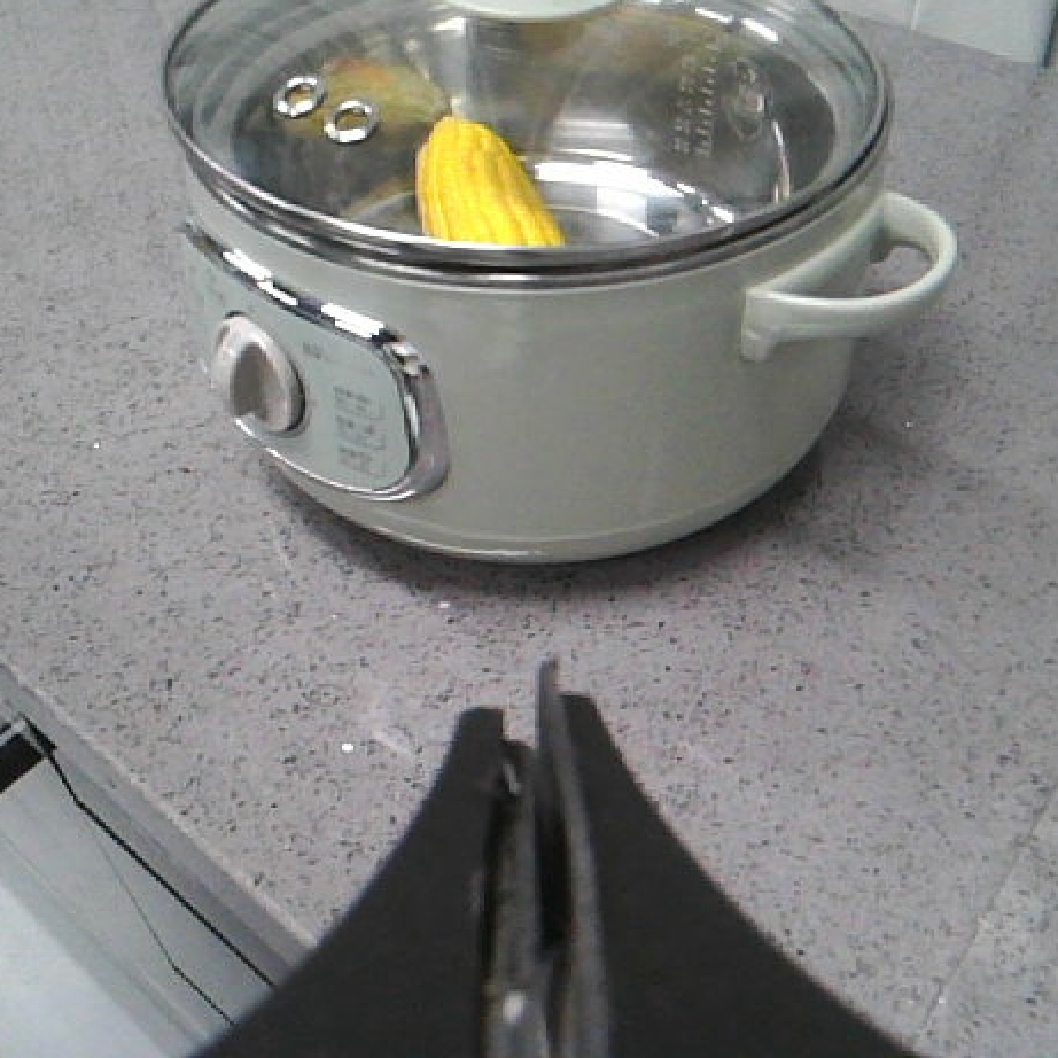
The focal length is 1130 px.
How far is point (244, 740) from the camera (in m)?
0.361
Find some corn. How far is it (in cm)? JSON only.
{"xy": [478, 196], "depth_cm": 41.0}
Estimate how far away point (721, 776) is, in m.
0.348
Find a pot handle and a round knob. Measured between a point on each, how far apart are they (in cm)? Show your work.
Pot handle: at (779, 317), depth ≈ 32.1 cm
Round knob: at (253, 375), depth ≈ 35.5 cm
Gap across the image ≈ 15.7 cm
Depth gap = 35.5 − 32.1 = 3.4 cm
Straight-line distance = √(gap across the image² + depth gap²) = √(15.7² + 3.4²) = 16.1 cm
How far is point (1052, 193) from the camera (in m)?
0.576
